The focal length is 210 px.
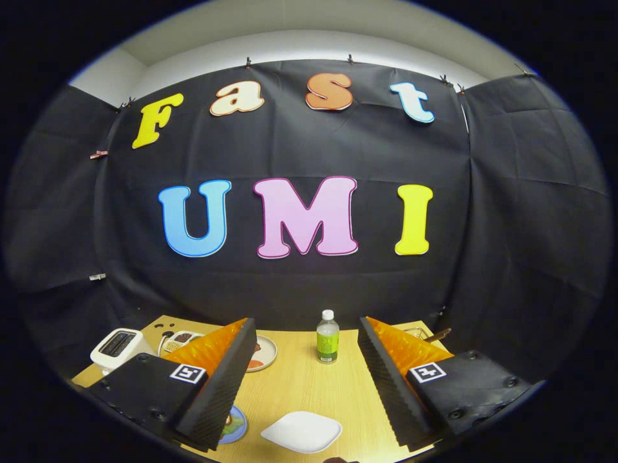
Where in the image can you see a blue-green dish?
(234,424)

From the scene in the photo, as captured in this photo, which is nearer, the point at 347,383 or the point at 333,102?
the point at 347,383

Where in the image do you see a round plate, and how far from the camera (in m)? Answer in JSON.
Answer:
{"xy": [266, 354], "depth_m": 0.558}

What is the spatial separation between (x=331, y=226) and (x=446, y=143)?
72.1 centimetres

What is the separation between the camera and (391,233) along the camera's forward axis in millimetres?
756

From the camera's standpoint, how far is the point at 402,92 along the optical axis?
0.729 metres

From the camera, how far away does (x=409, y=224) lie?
761 mm

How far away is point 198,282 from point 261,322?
31.5 cm

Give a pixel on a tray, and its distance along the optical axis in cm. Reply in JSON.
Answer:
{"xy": [423, 334], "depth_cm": 58.5}

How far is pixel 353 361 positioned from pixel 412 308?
0.428 metres

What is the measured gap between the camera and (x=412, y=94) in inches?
28.71

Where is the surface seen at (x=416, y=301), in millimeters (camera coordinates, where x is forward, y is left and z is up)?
(781, -466, -342)

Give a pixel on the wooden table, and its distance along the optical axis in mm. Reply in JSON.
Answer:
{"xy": [306, 385], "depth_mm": 411}

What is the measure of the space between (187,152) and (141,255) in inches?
22.50

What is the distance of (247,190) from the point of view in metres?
0.730

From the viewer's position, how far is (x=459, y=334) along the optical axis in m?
0.722

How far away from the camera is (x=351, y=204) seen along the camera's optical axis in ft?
2.438

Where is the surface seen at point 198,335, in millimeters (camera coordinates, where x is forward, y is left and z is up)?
(624, 421, -447)

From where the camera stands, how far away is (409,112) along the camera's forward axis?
29.09 inches

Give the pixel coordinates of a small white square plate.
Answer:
(301, 431)

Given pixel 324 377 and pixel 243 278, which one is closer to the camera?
pixel 324 377

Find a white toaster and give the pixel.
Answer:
(115,347)

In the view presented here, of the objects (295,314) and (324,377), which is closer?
(324,377)
